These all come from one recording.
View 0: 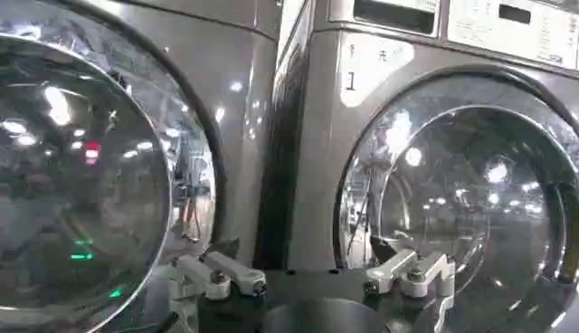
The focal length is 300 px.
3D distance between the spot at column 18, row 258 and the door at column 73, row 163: 0.179 meters
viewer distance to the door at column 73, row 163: 0.516 meters
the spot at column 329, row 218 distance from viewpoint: 0.577 meters
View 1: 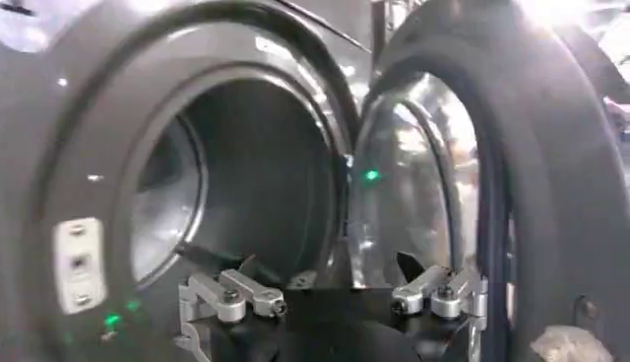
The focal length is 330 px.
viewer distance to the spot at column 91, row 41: 0.272 meters
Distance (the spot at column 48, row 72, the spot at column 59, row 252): 0.147 meters
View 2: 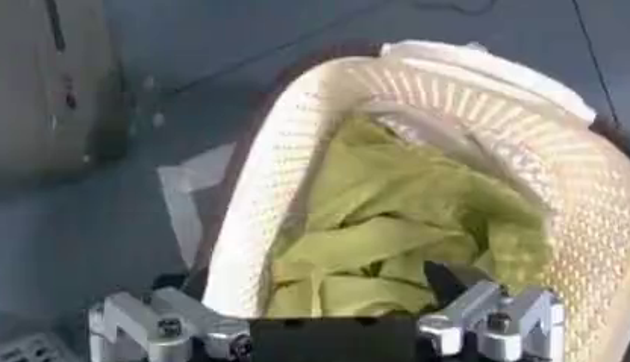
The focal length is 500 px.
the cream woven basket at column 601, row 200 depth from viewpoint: 0.382 meters
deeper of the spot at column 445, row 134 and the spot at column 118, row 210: the spot at column 118, row 210
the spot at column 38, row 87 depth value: 0.501 meters
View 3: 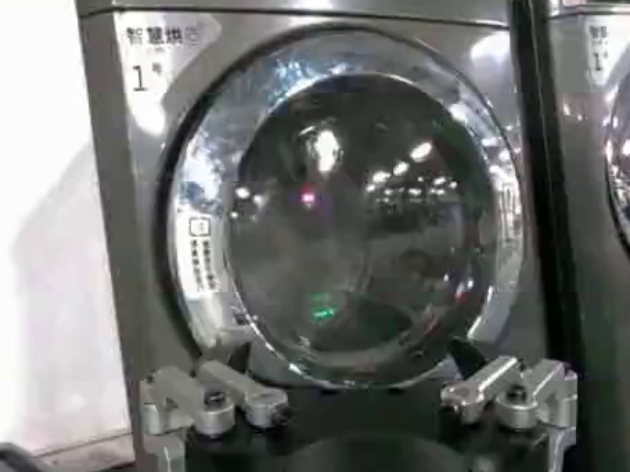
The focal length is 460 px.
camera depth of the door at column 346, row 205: 0.707 meters
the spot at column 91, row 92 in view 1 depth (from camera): 0.280 meters
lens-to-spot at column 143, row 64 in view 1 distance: 0.315 meters
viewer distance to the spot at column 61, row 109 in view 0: 0.495 meters
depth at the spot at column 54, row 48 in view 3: 1.207 meters
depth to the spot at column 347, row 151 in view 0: 0.589 meters
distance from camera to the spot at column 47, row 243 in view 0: 0.509 meters
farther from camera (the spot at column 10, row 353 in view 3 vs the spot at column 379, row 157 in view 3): the spot at column 10, row 353 in view 3
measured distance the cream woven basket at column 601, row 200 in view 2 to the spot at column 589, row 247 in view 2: 0.043 meters
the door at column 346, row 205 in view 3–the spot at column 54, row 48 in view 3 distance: 0.979 meters
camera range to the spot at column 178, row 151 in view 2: 0.611 meters
